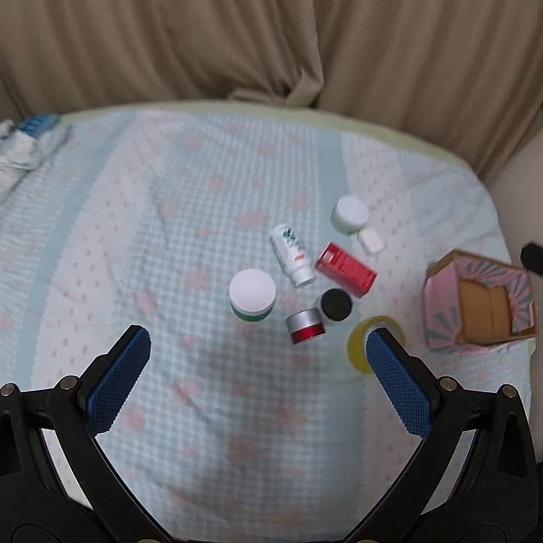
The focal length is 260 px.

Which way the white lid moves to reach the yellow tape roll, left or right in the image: right.
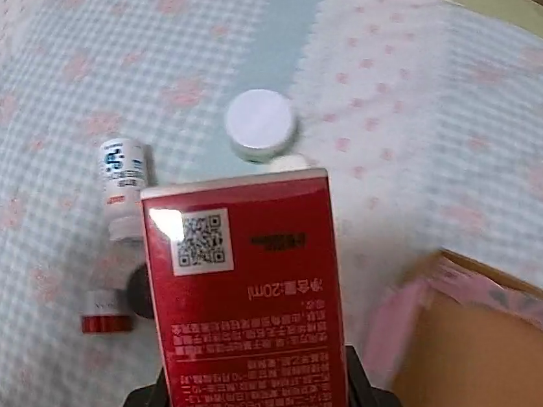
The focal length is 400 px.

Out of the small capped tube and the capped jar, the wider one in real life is the capped jar.
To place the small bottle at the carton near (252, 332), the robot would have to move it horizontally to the right in the image.
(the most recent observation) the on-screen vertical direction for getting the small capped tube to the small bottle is up
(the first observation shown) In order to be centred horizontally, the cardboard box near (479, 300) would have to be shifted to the left.
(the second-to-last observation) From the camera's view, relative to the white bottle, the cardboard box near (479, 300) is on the right.
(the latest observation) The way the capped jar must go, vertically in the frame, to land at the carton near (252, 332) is down.
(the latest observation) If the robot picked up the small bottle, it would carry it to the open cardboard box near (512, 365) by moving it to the right in the frame.
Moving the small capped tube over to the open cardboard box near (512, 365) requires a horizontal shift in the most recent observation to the right.
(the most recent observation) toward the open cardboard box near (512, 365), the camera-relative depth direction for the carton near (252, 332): farther
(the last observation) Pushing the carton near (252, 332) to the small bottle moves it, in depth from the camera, farther
